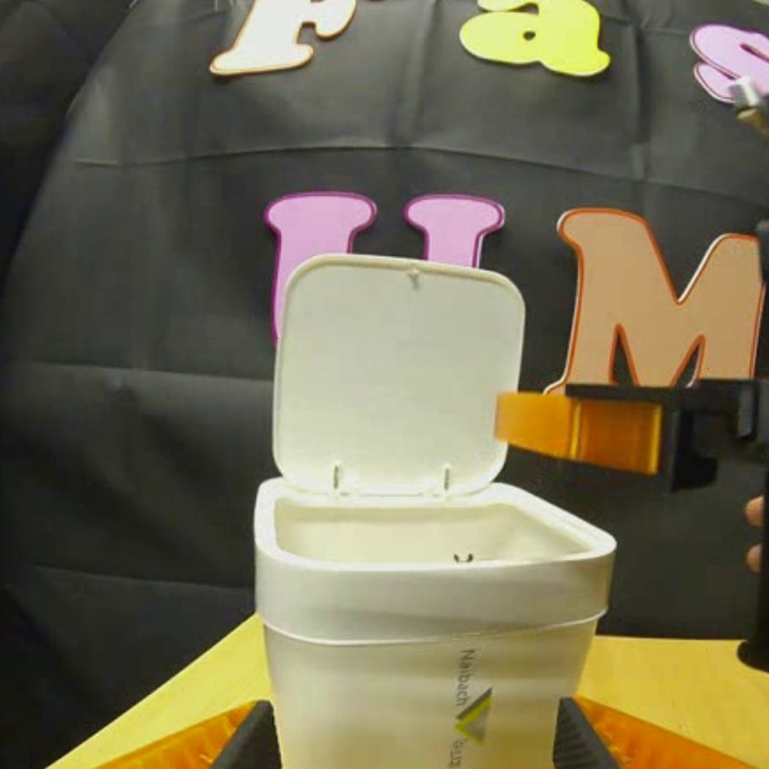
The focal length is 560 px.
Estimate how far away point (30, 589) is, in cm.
73.1
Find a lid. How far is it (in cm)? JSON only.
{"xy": [403, 329], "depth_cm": 40.3}
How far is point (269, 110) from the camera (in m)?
0.663
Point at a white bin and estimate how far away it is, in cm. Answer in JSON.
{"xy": [435, 577], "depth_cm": 25.3}
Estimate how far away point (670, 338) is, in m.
0.663
